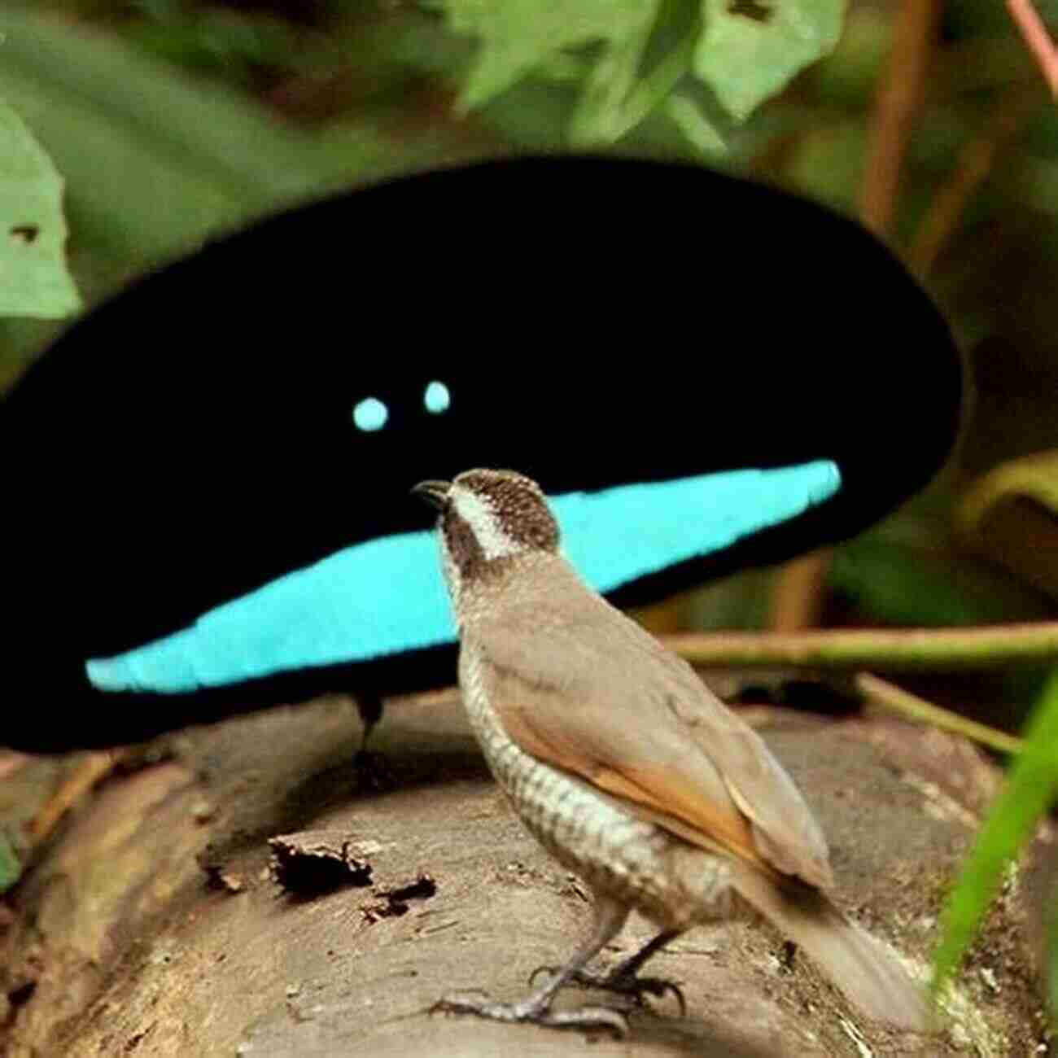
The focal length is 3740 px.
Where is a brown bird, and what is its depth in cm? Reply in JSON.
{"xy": [630, 766], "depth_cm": 107.6}
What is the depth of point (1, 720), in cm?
134.5
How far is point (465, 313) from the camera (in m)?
1.31
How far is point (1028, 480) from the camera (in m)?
1.60
